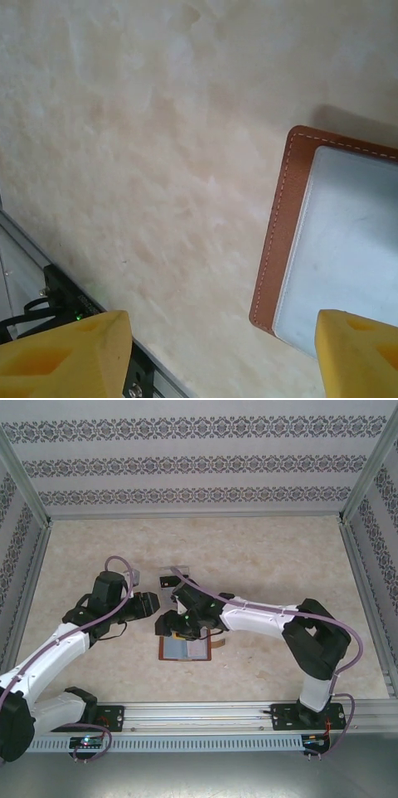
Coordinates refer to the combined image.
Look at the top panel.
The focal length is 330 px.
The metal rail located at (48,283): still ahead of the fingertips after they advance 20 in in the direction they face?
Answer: no
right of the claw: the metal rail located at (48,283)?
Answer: no
